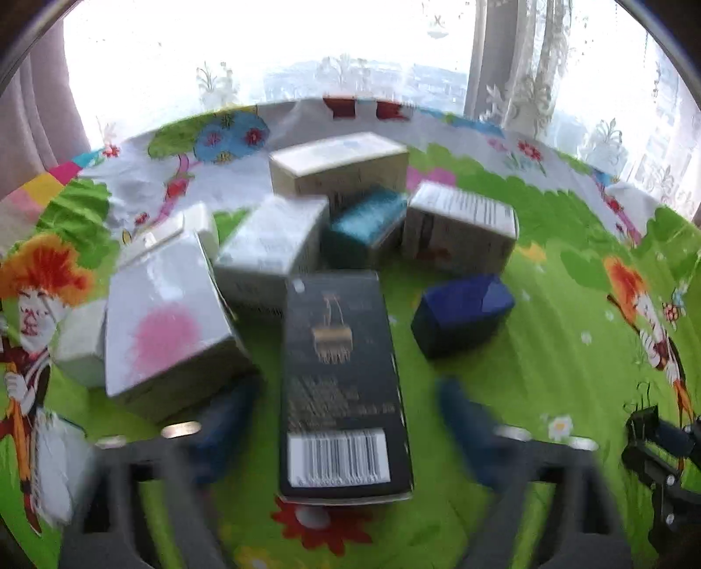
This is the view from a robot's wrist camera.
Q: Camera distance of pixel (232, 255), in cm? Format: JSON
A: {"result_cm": 12.0}
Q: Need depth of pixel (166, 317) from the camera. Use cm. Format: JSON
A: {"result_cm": 10.1}
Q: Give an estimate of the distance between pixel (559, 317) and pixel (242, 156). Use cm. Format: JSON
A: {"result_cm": 34.6}
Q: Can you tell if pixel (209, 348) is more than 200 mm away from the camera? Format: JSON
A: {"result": false}
